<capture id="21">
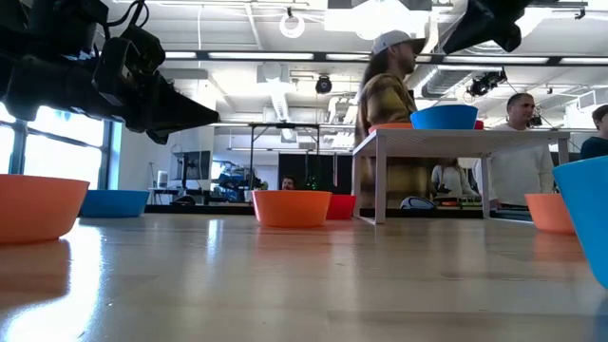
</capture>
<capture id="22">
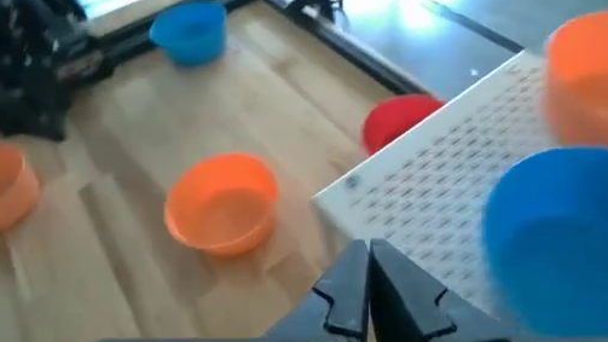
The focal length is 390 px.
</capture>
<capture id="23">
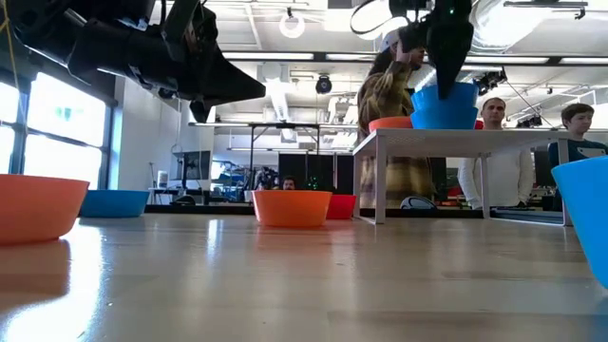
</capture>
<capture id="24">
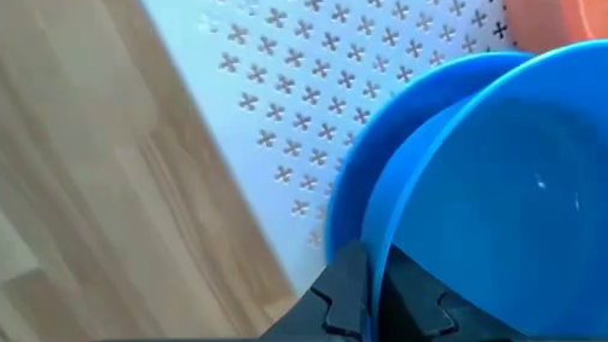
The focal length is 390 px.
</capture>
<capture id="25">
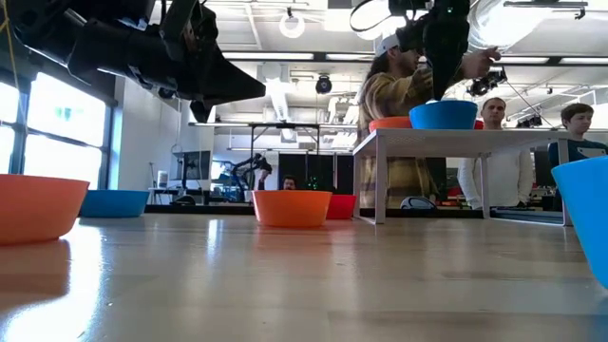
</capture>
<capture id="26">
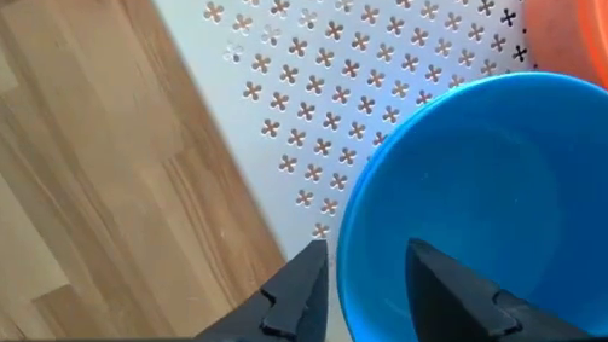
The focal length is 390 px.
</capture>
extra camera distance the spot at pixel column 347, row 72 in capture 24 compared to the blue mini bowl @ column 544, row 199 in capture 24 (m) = 0.03
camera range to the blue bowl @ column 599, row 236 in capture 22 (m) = 0.22
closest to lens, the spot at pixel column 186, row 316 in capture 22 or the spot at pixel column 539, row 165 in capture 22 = spot at pixel column 539, row 165 in capture 22
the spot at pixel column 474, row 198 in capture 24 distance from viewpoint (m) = 0.13
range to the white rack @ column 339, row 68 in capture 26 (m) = 0.17
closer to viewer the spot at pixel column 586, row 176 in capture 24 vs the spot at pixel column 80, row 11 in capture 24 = spot at pixel column 586, row 176 in capture 24
